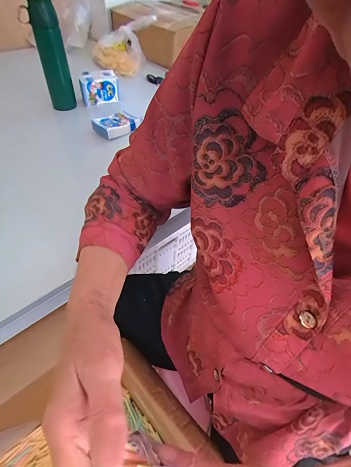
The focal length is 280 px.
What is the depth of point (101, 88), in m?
0.861
